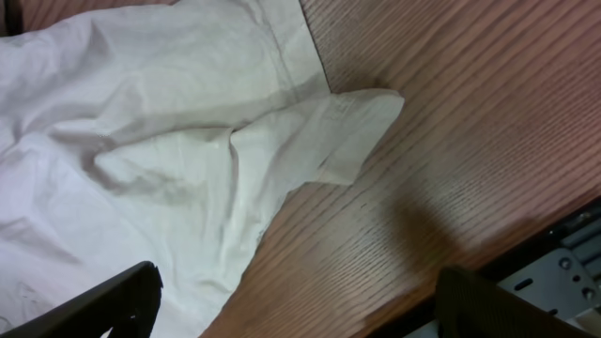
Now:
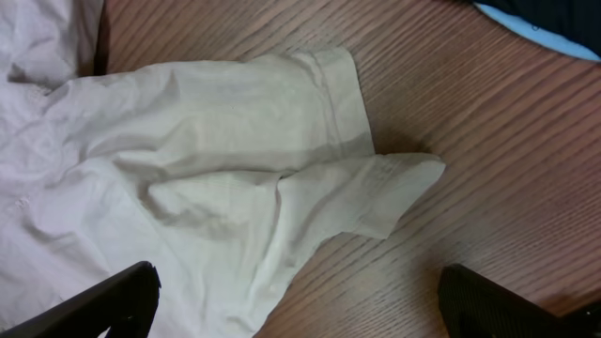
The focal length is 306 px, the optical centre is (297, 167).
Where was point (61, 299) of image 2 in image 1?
[30, 289]
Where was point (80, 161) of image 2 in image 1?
[16, 140]
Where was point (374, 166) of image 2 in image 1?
[328, 107]
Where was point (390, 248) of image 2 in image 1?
[358, 193]
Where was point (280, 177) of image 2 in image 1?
[232, 131]
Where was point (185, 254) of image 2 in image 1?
[148, 225]
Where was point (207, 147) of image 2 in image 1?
[151, 108]
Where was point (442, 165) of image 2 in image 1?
[401, 100]
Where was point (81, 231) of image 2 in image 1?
[32, 214]
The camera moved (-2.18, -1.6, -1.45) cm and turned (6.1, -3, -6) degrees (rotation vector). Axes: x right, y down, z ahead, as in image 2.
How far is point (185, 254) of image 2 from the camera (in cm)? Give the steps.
Same point in image 1: (148, 225)
Lens distortion: small
With the camera's turn undone = (148, 225) rotated by (-6.1, 3, 6) degrees = (157, 242)
Disparity in x = 157 - 185 = -28 px
Pixels from centre = 157 - 297 = -140 px
Depth = (focal length * move right - pixels from centre * move ahead) / disparity = (306 * (-2.18) - (-140) * (-1.45)) / (-28) = (-667.08 - 203) / (-28) = -870.08 / (-28) = 31.1 cm
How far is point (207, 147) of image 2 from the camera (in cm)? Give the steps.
Same point in image 1: (151, 108)
Lens distortion: small
With the camera's turn undone = (151, 108) rotated by (-6.1, 3, 6) degrees = (177, 129)
Disparity in x = 177 - 207 = -30 px
Pixels from centre = 177 - 297 = -120 px
Depth = (focal length * move right - pixels from centre * move ahead) / disparity = (306 * (-2.18) - (-120) * (-1.45)) / (-30) = (-667.08 - 174) / (-30) = -841.08 / (-30) = 28.0 cm
